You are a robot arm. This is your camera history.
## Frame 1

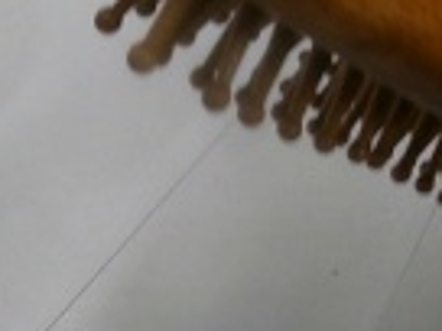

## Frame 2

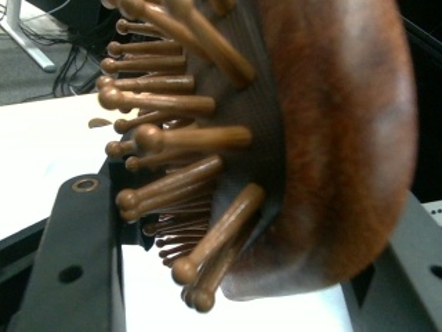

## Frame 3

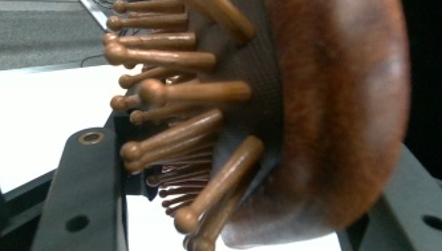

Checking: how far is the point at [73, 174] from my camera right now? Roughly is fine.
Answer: about 68 mm
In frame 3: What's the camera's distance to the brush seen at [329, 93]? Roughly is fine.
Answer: about 53 mm
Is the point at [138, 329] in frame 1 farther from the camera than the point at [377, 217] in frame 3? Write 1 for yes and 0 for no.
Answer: 1
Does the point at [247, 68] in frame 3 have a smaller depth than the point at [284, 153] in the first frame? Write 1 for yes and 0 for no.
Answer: 1
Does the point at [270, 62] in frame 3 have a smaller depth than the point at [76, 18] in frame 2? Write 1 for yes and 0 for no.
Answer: 1
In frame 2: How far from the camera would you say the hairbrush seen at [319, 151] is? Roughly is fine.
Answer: about 53 mm
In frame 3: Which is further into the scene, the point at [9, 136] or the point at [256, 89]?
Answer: the point at [9, 136]
